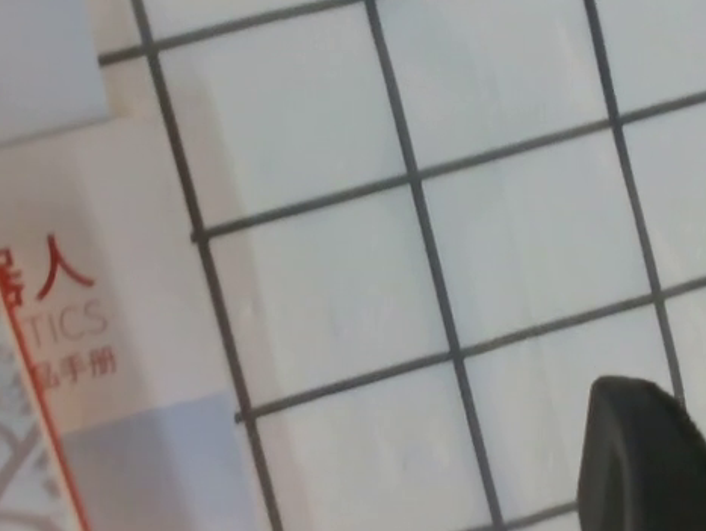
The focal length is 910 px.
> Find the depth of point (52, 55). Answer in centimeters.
Approximately 18.7 cm.
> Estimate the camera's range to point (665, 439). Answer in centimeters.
9.6 cm or so.
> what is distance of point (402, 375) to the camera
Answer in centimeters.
Somewhere near 20.1 cm.
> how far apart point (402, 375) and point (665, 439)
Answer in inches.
I'd say 4.2 in.
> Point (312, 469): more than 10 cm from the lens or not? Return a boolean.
true
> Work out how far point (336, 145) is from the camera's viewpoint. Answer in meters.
It's about 0.197 m away.
